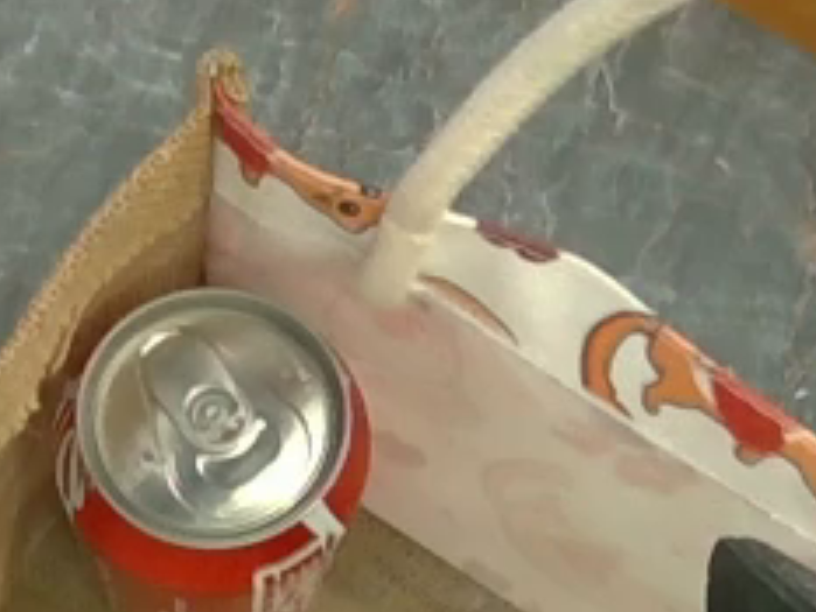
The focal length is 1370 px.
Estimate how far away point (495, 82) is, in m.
0.21
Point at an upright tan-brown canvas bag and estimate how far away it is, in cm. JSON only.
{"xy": [660, 466], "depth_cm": 26.9}
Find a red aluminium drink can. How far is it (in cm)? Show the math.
Position in the image: (211, 466)
Opposite edges: (71, 400), (337, 540)
Apparent size = √((337 - 71)² + (540 - 400)²) = 301 px
Actual size ≈ 5.9 cm
Depth = focal length · actual size / apparent size = 1370 · 5.9 / 301 = 26.9 cm
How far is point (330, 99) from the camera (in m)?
0.43
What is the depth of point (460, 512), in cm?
33.7
